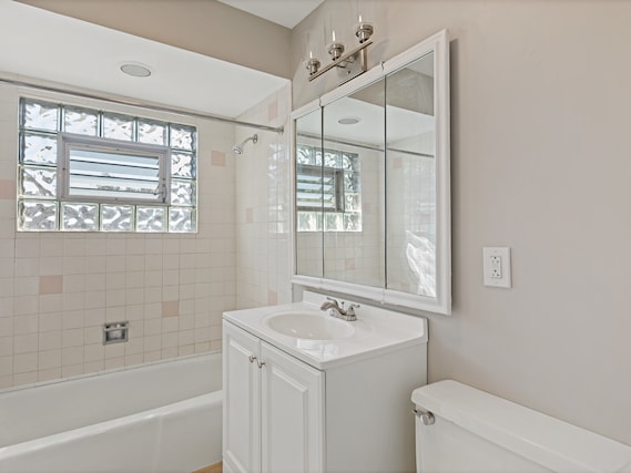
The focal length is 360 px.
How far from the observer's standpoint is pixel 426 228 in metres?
1.36

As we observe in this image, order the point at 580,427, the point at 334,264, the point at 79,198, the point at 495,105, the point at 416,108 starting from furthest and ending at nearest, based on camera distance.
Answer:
the point at 79,198 > the point at 334,264 > the point at 416,108 > the point at 495,105 > the point at 580,427

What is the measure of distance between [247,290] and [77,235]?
1.19m

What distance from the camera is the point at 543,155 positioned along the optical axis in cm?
106

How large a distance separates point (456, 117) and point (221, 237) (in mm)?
2024

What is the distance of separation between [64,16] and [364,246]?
1659 millimetres

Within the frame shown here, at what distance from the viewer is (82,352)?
7.36 ft

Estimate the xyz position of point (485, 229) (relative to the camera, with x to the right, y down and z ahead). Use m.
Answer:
(0.56, -0.02, 1.20)

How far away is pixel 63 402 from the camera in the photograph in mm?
2087

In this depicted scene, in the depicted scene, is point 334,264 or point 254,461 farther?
point 334,264

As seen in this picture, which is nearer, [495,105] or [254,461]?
[495,105]

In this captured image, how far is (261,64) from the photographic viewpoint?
206 cm

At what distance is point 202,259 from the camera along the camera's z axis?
107 inches

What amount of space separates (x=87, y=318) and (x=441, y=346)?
2.16 m

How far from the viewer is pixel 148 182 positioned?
252 cm

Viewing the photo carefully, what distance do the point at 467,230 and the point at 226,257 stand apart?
2.02 metres

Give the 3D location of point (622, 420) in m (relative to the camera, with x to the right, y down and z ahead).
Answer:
(0.77, 0.46, 0.92)

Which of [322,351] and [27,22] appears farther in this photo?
[27,22]

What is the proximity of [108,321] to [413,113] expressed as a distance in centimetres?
225

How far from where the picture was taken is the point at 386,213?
5.08 feet

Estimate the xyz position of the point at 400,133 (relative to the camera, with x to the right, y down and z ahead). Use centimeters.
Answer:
(35, -42, 148)

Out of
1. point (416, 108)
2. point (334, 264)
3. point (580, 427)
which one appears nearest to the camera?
point (580, 427)

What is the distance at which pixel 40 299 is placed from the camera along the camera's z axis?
2.12 meters
